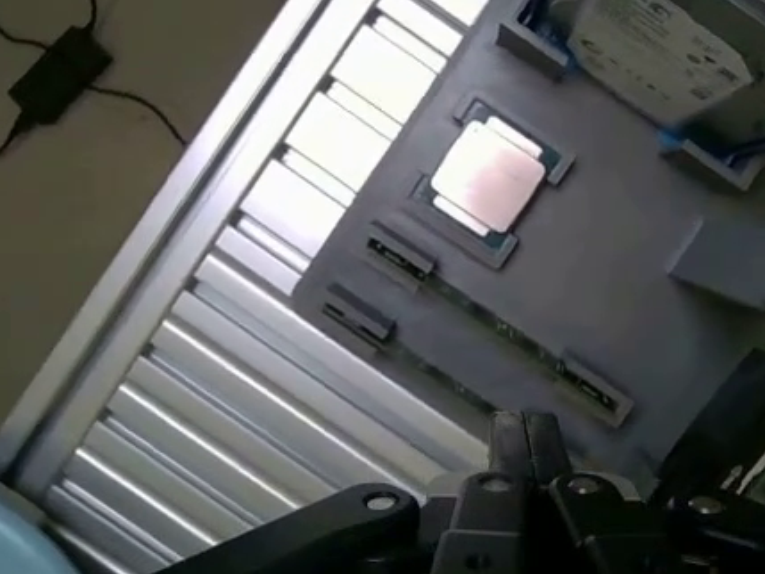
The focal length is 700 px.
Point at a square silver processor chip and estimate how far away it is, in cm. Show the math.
Position in the image: (489, 175)
Edge pixels: (459, 221), (518, 132)
Apparent size = sqrt((518 - 459)^2 + (221 - 132)^2) = 107 px
True size ≈ 4.9 cm
Distance from the camera = focal length * true size / apparent size = 700 * 4.9 / 107 = 32.1 cm
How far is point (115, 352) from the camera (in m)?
0.347
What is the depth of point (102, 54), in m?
1.168
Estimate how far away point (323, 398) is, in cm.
34.6
